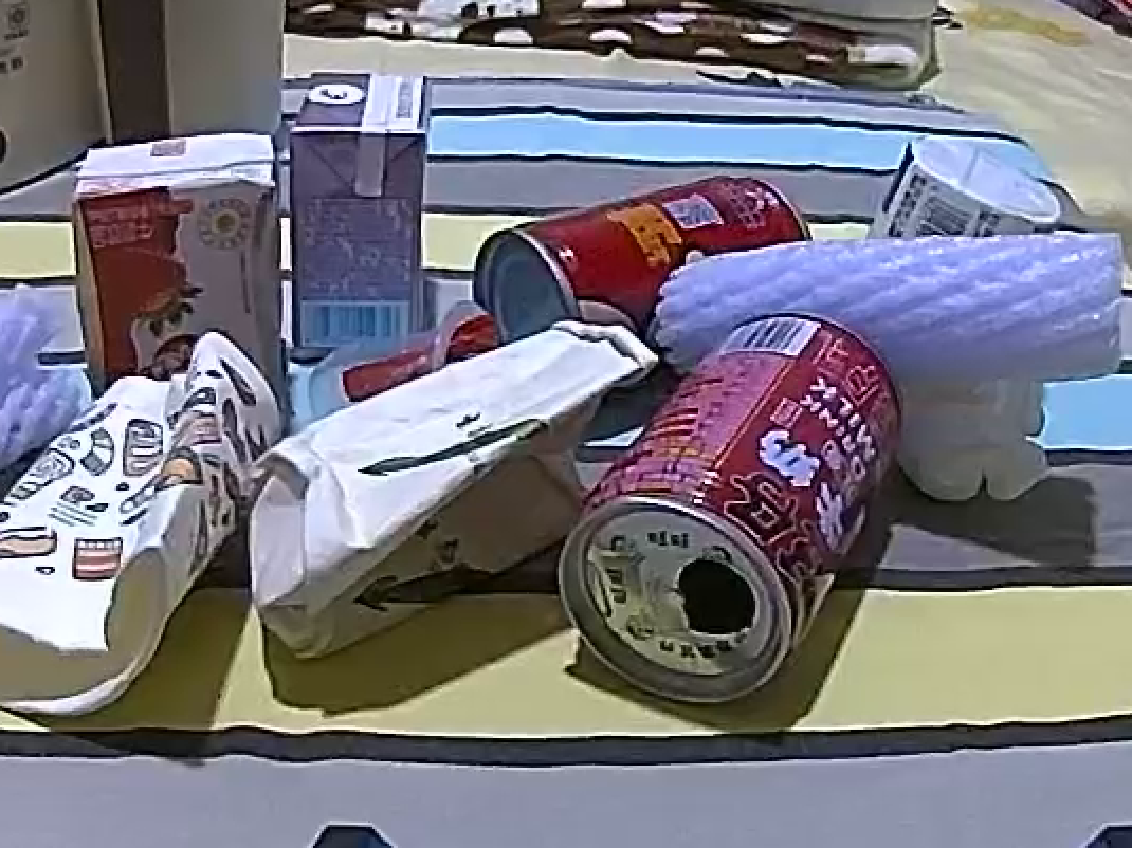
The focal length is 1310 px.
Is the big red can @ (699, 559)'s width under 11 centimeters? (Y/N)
Y

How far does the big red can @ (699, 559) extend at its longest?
9.0 centimeters

